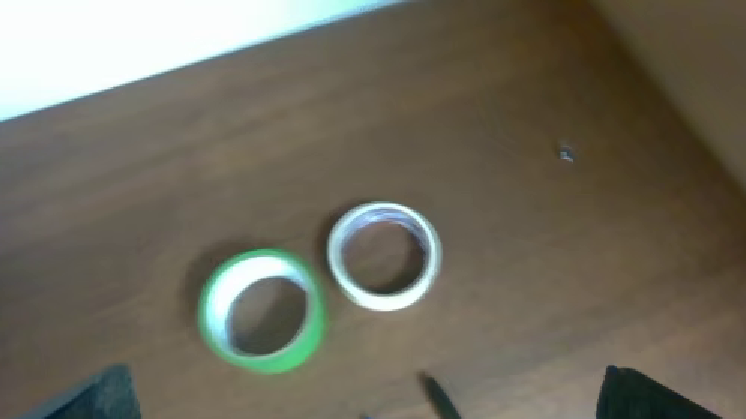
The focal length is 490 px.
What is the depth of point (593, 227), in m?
0.448
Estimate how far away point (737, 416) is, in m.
0.381
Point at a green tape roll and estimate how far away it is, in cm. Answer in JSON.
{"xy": [261, 265], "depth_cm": 39.4}
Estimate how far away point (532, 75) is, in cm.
52.5
